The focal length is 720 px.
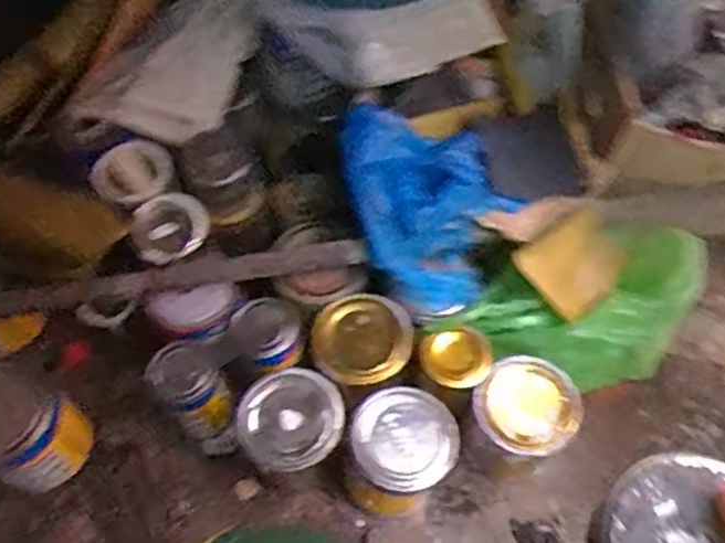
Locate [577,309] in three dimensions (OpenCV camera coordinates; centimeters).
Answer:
(23.1, 4.1, 76.5)

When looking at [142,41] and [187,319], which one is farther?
[187,319]

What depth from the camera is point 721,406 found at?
851 mm

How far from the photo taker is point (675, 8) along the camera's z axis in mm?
706

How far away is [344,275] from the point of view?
0.77 metres

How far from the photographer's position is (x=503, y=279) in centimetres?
76.6

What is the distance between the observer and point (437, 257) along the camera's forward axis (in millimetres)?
769

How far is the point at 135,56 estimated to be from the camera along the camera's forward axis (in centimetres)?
76.1

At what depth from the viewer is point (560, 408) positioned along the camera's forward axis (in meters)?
0.72

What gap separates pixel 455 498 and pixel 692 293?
33.9cm

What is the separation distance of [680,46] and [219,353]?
1.886 feet

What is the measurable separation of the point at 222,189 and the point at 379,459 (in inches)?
13.59

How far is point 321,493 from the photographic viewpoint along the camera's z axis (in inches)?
32.39

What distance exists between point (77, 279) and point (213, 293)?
13.9 centimetres

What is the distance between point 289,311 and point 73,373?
277mm

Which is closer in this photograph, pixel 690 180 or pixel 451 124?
pixel 690 180

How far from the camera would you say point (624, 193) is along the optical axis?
2.588 ft

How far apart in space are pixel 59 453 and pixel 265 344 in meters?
0.24

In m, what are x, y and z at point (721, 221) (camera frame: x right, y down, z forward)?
(0.426, -0.060, 0.837)

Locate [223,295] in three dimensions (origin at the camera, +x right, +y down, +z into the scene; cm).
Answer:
(-15.4, 2.7, 81.7)
